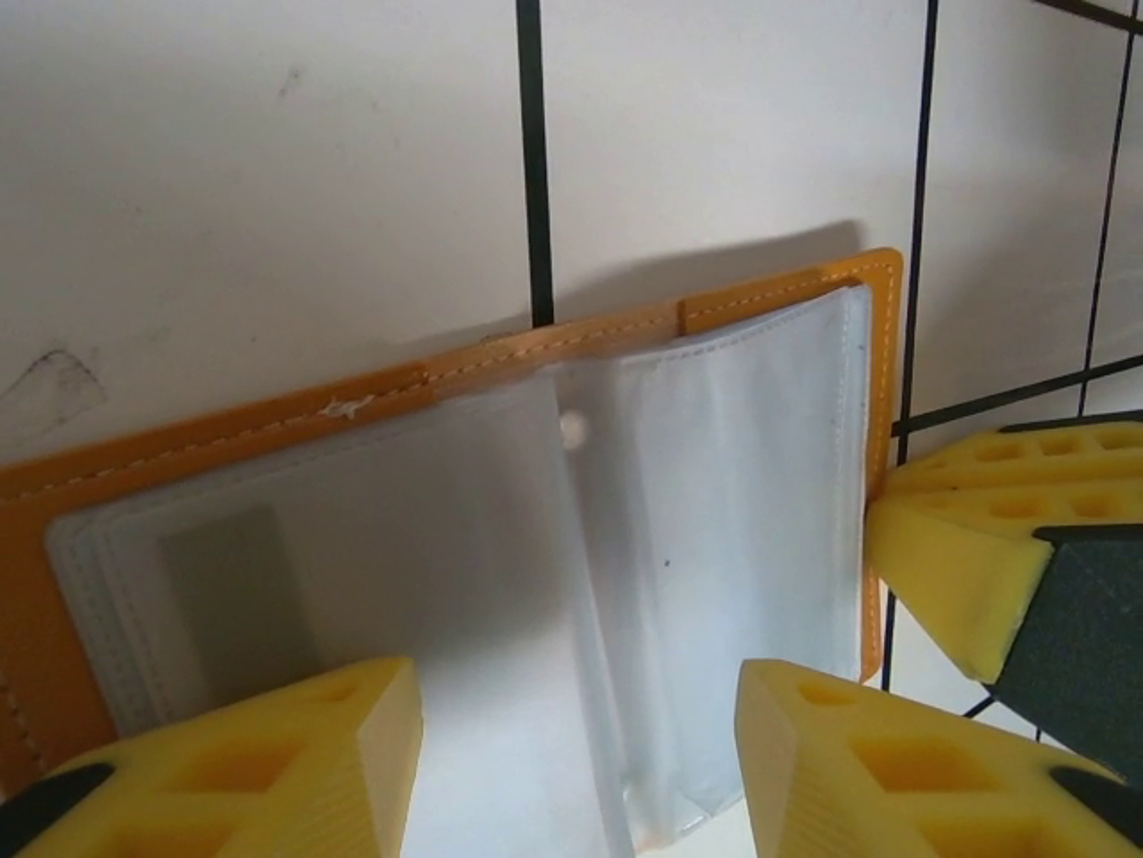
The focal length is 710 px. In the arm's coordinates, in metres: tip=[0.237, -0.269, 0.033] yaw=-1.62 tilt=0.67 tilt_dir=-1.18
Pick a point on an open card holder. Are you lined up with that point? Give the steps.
Open card holder: at (502, 556)
Spot straight below the gripper: (529, 653)
Offset right in the picture ~ -0.004 m
Offset up in the picture ~ 0.015 m
Picture right, in the arm's axes = (cos(yaw), sin(yaw)) = (cos(-1.62), sin(-1.62)) = (-0.049, -0.999)
Picture up, in the arm's axes = (-sin(yaw), cos(yaw)) = (0.999, -0.049)
Move = offset right * picture right + offset up * picture up = -0.004 * (-0.049, -0.999) + 0.015 * (0.999, -0.049) = (0.015, 0.003) m
Target = tip + move = (0.237, -0.269) + (0.015, 0.003) = (0.252, -0.266) m
Length of the move = sqrt(0.015**2 + 0.003**2) = 0.015 m
Lined up (within 0.02 m)? 0.015 < 0.02, so yes
